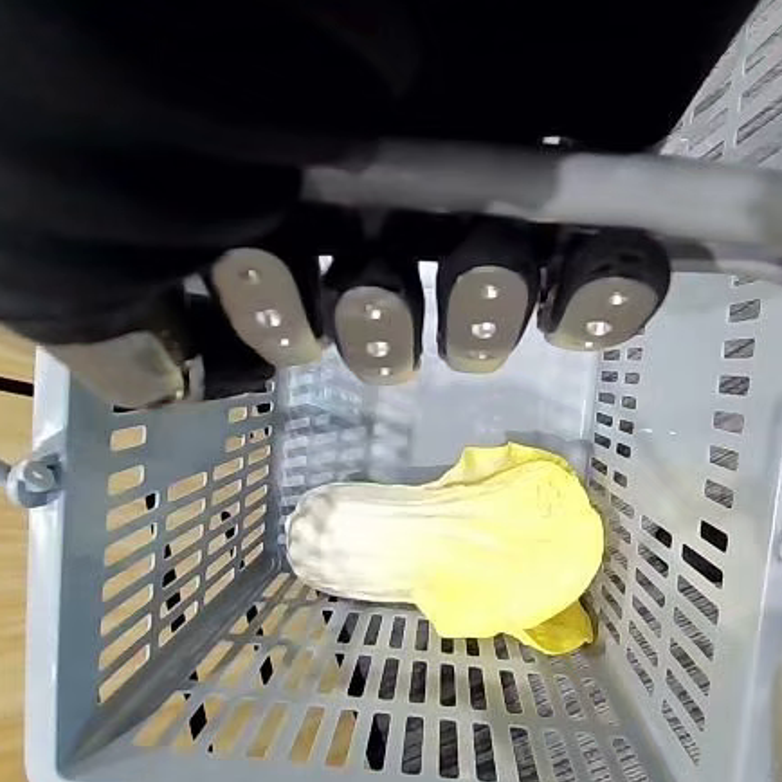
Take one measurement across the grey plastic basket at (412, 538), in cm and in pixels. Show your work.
True size ≈ 23.4 cm
Edges: (31, 538), (777, 538)
Size in pixels = 777 - 31 = 746 px
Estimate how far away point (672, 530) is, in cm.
22.2
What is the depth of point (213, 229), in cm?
6.1
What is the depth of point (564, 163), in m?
0.07
